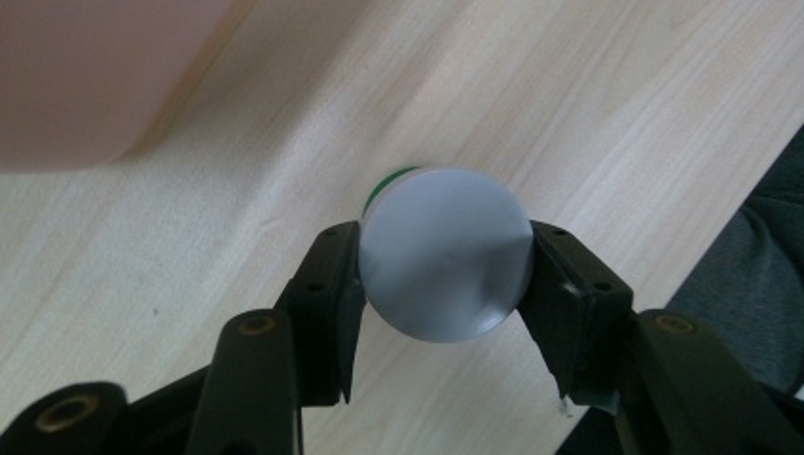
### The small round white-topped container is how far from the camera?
9.1 centimeters

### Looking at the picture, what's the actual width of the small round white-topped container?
3.9 centimeters

